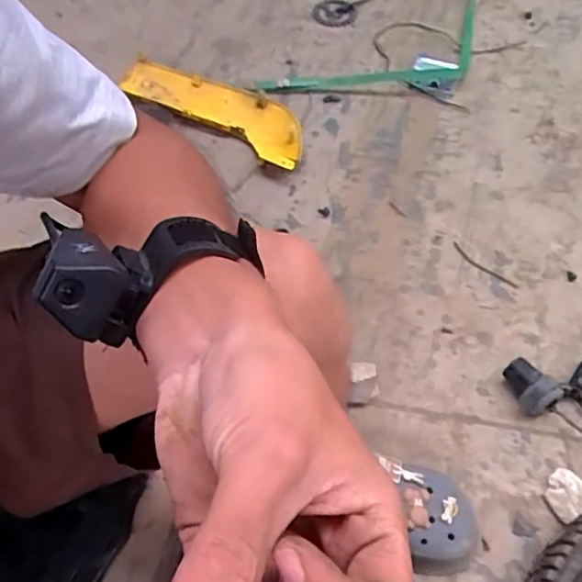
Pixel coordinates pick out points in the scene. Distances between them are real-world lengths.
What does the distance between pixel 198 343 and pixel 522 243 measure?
0.769 meters

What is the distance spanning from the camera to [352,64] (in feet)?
3.432

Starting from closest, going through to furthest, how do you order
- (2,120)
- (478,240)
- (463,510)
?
(2,120) < (463,510) < (478,240)

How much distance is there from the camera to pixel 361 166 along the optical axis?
0.965 metres

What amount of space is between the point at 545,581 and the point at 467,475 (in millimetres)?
143

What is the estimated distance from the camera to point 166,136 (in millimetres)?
372

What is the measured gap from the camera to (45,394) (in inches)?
16.32

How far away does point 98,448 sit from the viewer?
1.467 ft

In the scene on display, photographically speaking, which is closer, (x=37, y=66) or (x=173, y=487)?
(x=173, y=487)

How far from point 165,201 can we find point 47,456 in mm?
232

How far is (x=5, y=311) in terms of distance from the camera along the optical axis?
401 mm

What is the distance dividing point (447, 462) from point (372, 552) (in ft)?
1.961

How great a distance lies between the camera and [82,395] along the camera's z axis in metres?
0.410

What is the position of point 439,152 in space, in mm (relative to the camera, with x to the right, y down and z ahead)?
(237, -221, 984)

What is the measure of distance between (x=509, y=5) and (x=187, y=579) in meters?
1.191

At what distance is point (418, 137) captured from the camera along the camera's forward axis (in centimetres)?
98.6

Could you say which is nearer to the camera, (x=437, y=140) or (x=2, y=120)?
(x=2, y=120)

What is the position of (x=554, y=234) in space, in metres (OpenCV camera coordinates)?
(0.386, -0.083, 0.902)

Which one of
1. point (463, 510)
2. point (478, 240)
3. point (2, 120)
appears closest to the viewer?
point (2, 120)

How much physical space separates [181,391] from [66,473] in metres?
0.288

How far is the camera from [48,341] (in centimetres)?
39.6

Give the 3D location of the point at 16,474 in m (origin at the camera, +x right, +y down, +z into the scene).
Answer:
(-0.203, 0.135, 0.454)

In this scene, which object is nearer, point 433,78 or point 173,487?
point 173,487
